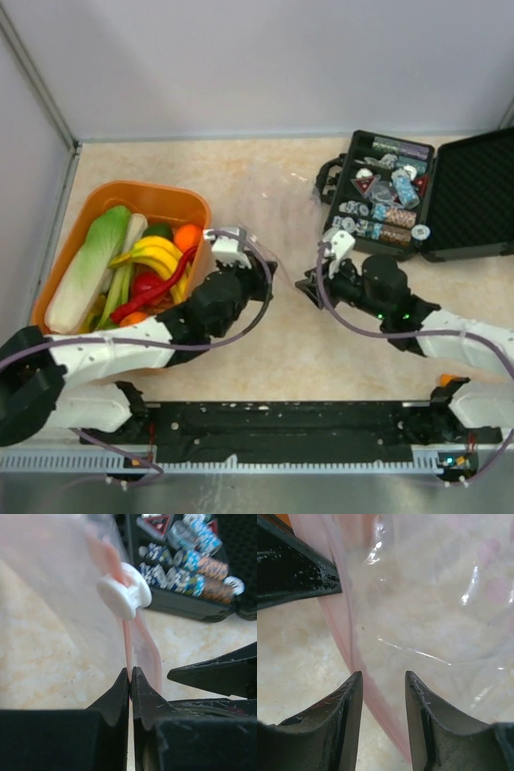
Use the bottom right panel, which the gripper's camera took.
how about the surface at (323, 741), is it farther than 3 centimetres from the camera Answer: yep
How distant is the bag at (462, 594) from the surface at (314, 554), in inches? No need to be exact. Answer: 9 inches
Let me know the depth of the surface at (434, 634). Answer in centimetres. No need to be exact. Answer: 28 centimetres
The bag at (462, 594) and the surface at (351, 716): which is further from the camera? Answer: the bag at (462, 594)
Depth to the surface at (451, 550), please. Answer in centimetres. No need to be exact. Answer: 33 centimetres
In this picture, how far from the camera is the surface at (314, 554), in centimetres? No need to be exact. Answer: 12 centimetres
